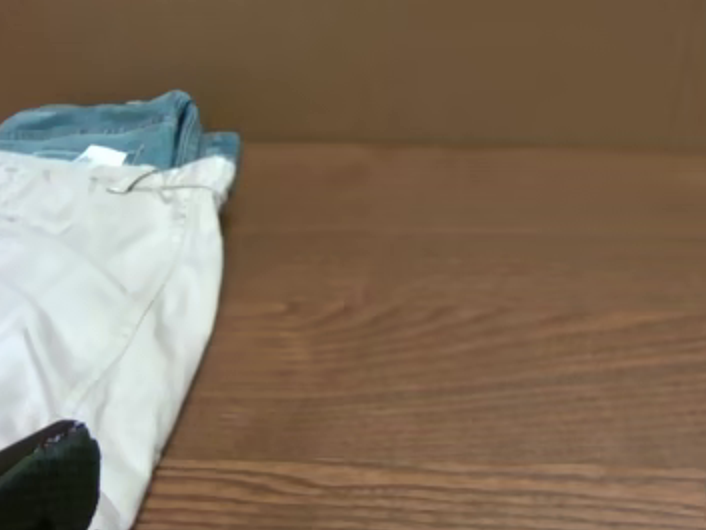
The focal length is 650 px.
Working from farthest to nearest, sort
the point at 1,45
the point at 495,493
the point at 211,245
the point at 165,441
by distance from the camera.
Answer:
the point at 1,45 > the point at 211,245 > the point at 165,441 > the point at 495,493

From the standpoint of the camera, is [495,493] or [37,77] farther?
[37,77]

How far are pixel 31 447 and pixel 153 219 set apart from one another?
37.4 cm

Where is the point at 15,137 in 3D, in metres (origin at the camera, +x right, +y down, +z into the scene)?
(-0.293, -0.112, 0.586)

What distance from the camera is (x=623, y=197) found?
0.52 meters

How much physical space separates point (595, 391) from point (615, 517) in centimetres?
7.7

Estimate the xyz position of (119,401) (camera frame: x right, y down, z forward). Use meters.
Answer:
(-0.112, 0.065, 0.327)

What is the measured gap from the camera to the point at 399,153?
60.4 cm

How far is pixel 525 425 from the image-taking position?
0.32 meters

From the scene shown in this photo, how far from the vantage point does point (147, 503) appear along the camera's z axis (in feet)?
0.99

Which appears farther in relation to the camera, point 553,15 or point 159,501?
point 553,15

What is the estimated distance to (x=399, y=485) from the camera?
0.30 m

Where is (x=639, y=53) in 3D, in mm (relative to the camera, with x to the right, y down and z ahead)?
(254, -188, 545)

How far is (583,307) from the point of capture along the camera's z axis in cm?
40.1

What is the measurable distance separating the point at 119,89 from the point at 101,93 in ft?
0.06

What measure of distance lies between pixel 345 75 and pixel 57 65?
27.8 centimetres

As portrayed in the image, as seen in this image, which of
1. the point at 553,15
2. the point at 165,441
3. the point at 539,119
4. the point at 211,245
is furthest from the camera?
the point at 539,119

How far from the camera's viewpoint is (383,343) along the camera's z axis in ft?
1.26

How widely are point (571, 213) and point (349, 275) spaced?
19.0cm

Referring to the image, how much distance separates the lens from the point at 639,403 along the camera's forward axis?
33.1 centimetres

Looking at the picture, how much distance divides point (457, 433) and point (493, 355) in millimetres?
62

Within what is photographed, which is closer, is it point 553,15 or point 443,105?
point 553,15

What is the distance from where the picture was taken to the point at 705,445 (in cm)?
30.6
